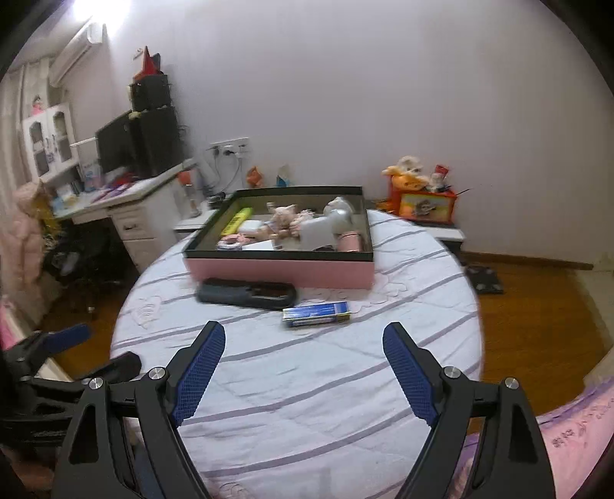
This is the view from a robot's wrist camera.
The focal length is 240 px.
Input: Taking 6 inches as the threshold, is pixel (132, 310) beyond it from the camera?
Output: yes
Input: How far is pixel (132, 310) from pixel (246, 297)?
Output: 8 inches
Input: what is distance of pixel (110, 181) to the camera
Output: 53 inches
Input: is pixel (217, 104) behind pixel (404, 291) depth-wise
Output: yes
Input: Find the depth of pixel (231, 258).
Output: 13 inches
